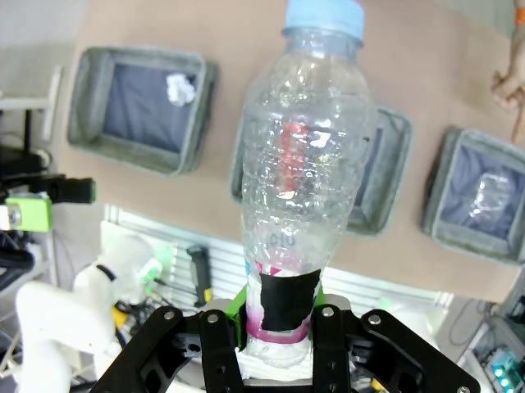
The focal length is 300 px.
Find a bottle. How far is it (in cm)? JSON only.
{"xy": [308, 112], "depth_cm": 8.2}
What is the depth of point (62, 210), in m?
1.744
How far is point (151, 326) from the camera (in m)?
0.101
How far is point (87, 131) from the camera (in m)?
0.579
